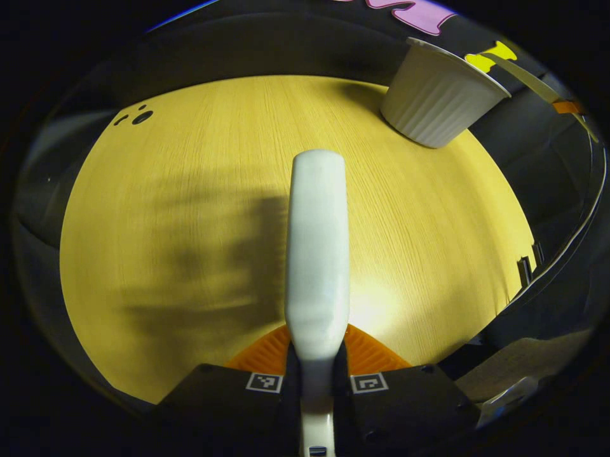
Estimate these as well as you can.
i need the depth for pixel x=274, y=84
Use mm. Answer: 320 mm
In this image, which is closer: pixel x=312, y=204 or the desktop @ x=175, y=190? Answer: Pixel x=312, y=204
How far back from the lens is the dustpan @ x=318, y=254, in mm? Answer: 106 mm
Which object lies further away from the lens, pixel x=406, y=270 or pixel x=171, y=268? Answer: Pixel x=406, y=270
how far apart the desktop @ x=175, y=190 and the dustpan @ x=318, y=254
Use mm. Answer: 215 mm
